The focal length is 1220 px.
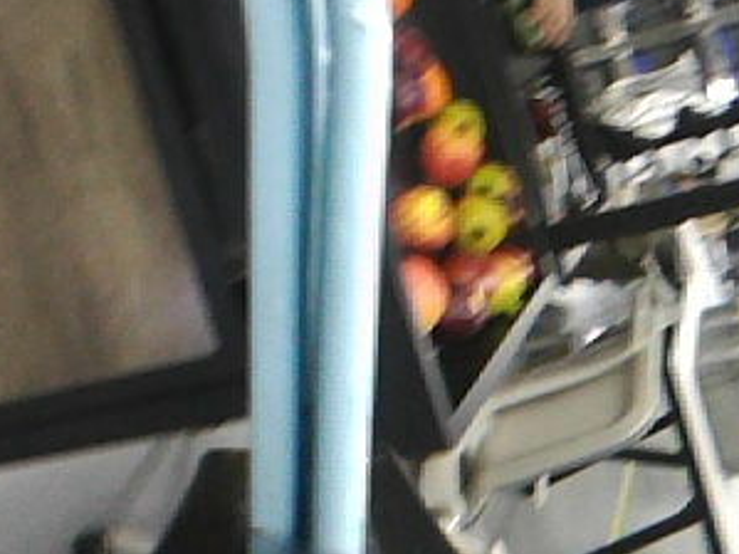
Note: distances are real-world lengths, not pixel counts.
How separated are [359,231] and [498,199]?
1.541m

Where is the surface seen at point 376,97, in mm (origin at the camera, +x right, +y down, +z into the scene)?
(1, -13, 89)

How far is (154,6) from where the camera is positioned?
47.28 inches

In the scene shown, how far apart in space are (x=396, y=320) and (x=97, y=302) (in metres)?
0.362

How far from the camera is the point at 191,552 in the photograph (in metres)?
0.093

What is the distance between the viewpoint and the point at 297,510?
0.324ft

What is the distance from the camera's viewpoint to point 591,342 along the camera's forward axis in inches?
69.80

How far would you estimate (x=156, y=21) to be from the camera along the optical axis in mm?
1201

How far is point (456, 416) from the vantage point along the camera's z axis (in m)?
1.183

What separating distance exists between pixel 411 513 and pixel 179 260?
116.6 cm

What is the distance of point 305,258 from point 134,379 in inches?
48.58

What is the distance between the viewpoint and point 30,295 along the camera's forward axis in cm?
131.8

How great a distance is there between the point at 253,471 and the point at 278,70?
0.036 m

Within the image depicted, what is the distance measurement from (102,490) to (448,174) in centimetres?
85.2

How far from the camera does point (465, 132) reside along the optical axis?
150.9cm

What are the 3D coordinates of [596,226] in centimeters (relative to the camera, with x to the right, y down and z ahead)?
(33.0, -7.4, 180.0)

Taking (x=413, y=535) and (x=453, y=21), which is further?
(x=453, y=21)

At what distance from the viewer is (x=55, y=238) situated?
4.234 feet

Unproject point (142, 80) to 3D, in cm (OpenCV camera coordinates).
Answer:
(-23.0, -19.8, 121.3)
